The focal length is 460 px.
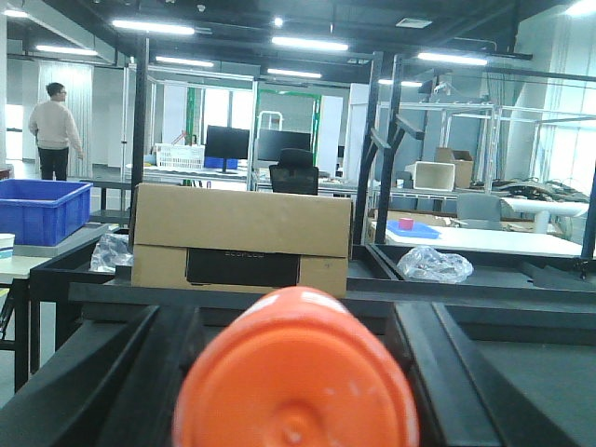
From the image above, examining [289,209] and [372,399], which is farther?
[289,209]

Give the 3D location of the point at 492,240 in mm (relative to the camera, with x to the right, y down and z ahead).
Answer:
(1044, 190, 2376)

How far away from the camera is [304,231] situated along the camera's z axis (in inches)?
38.76

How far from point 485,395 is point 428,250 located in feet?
5.966

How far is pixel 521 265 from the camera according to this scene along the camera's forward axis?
2005mm

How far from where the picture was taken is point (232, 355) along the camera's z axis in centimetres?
8.1

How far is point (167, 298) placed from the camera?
947mm

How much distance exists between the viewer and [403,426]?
7.7 centimetres

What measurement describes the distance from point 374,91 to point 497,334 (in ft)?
3.929

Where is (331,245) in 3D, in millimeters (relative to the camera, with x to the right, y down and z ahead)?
(96, 90, 993)

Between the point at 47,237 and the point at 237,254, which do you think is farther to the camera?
the point at 47,237

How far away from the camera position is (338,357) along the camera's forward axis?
0.263ft

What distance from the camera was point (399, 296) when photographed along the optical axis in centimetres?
116.6

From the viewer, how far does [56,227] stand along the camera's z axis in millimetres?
1504

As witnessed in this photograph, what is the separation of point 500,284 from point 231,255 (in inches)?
47.65

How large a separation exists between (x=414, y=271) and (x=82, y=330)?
3.935 feet

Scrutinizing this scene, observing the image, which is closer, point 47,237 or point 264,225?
point 264,225

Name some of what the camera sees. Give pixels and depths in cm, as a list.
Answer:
- orange cylinder (295, 372): 8.0 cm
- closed cardboard box (240, 233): 97.1 cm
- blue crate (43, 208): 146.5 cm
